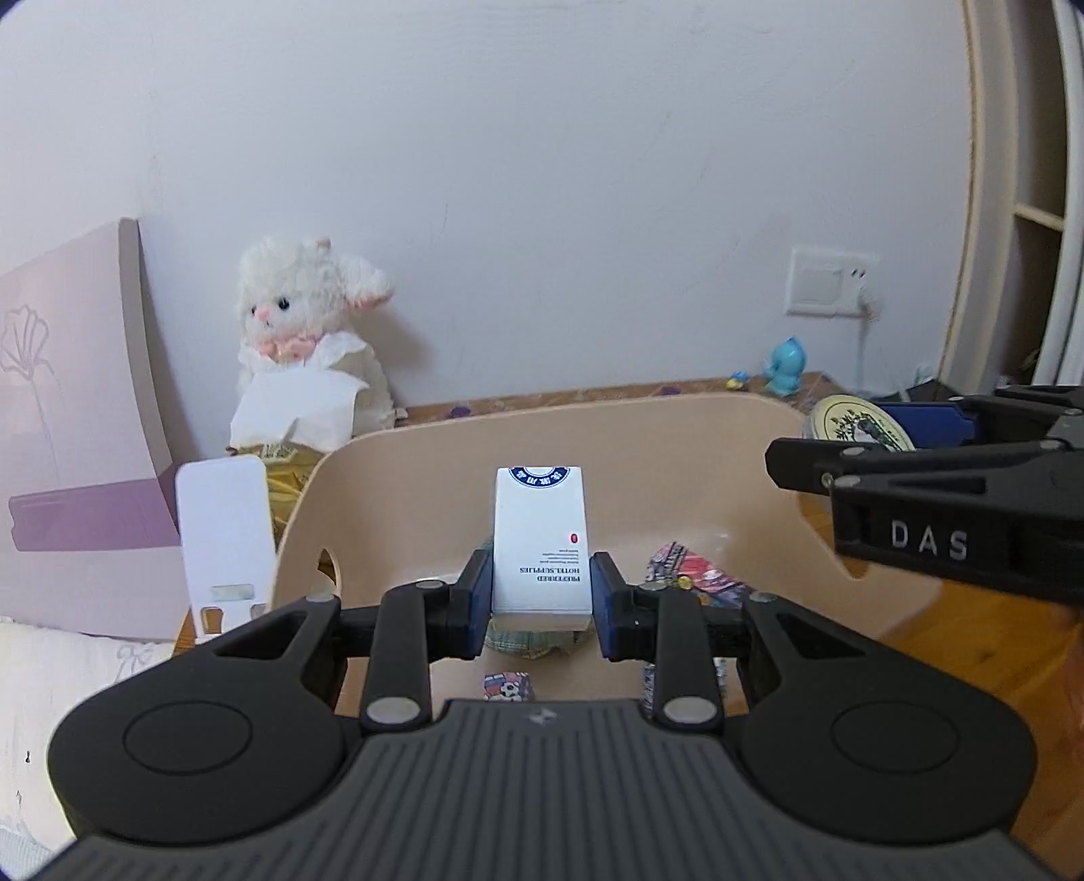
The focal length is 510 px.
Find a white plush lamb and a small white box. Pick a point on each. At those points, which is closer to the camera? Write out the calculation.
White plush lamb: pixel (302, 339), depth ~ 40.9 cm
Small white box: pixel (539, 539), depth ~ 15.2 cm
Compare the depths: 15.2 < 40.9
Closer to the camera: small white box
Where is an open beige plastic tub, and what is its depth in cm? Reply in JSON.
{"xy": [678, 424], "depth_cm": 32.9}
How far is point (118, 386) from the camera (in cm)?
40.7
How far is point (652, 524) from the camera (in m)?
0.362
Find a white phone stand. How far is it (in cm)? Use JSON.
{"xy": [224, 536], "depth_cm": 25.3}
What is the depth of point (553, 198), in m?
0.489
